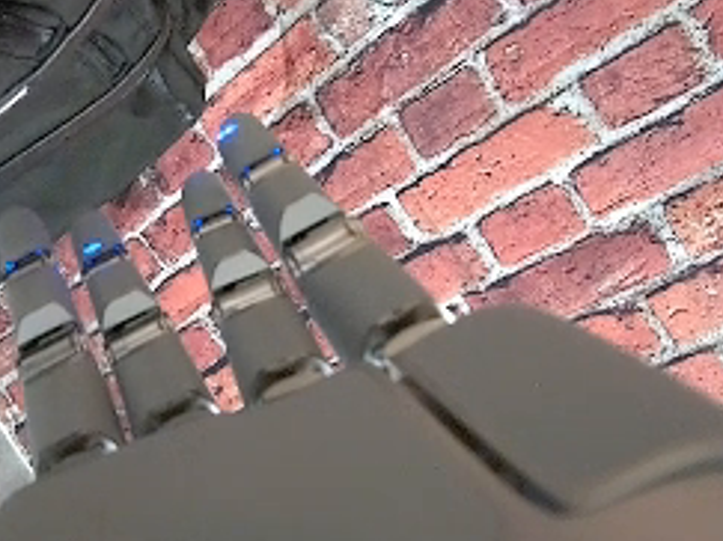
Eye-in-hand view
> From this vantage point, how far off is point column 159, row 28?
14.5 inches
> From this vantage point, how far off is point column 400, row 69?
28.4 inches
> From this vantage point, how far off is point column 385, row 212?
30.9 inches
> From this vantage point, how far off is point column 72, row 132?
15.0 inches
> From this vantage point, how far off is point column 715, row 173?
27.8 inches
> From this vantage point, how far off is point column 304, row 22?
28.5 inches
